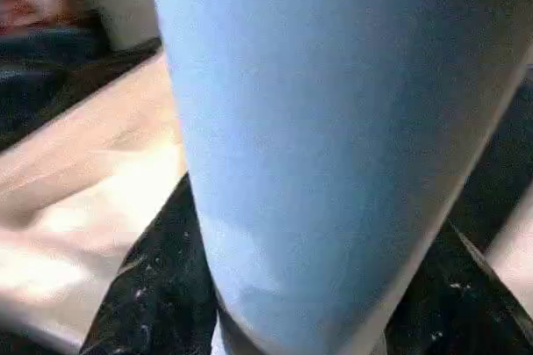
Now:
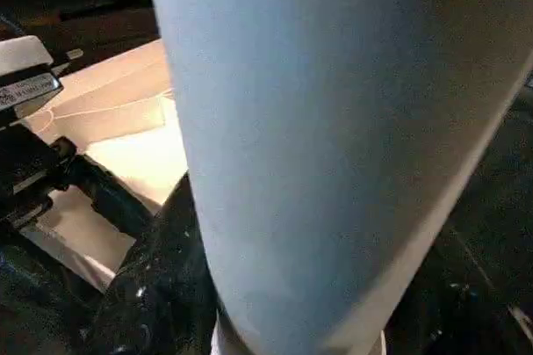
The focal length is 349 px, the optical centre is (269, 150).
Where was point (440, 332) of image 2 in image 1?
on the gripper
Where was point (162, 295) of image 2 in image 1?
on the gripper
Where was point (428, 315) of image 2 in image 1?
on the gripper
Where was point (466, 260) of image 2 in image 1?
on the gripper
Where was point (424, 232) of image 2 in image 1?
on the gripper
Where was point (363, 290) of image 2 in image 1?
on the gripper
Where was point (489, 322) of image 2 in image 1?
on the gripper
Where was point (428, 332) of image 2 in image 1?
on the gripper
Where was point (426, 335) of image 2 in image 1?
on the gripper
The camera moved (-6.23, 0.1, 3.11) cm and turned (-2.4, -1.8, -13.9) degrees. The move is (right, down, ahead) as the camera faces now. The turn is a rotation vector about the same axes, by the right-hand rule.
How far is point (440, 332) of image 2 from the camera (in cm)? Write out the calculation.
In image 1: it moves with the camera, so can't triangulate
Estimated depth ≈ 6.8 cm
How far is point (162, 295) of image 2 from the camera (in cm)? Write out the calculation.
In image 1: it moves with the camera, so can't triangulate
Estimated depth ≈ 6.1 cm
